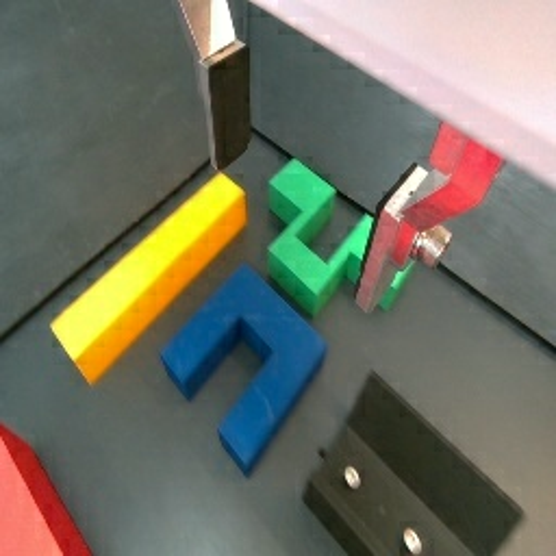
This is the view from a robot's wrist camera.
spatial distance the point at (220,270) to the point at (487,472) (centimetres) = 27.3
spatial distance the point at (359,376) to the point at (489,172) (centimetres) = 23.8
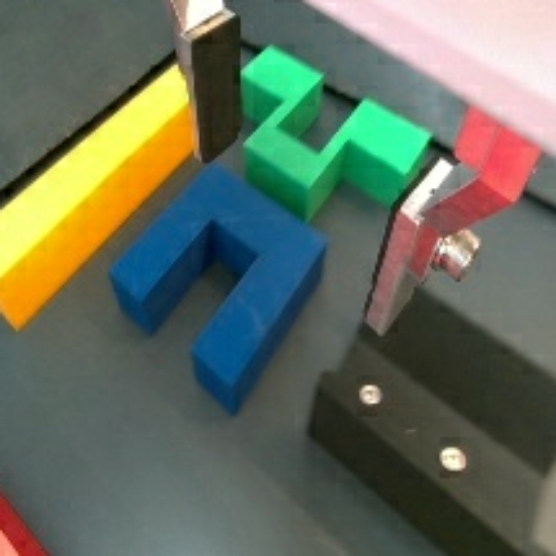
spatial distance the point at (226,554) to the point at (425,420) (centimetres) = 12.5
spatial distance the point at (505,174) to the point at (345,433) (centimetres) = 13.8
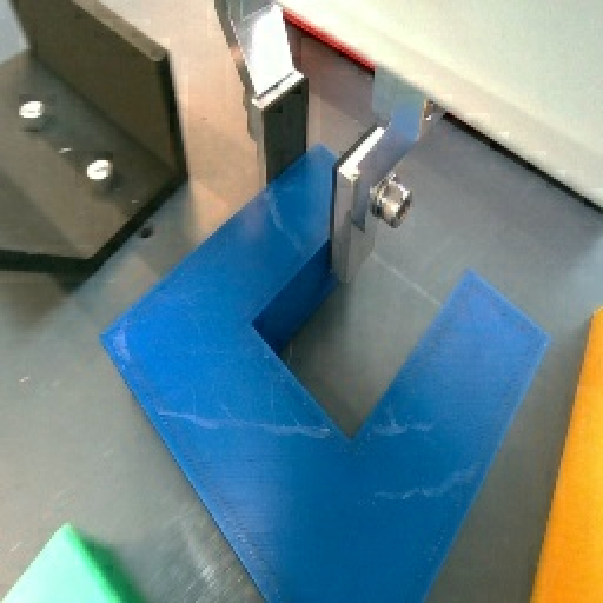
spatial distance the point at (123,81) to the point at (163,253) (centimetres) = 5.9
spatial distance the point at (166,85) to the point at (467,575) (centimetres) = 17.2
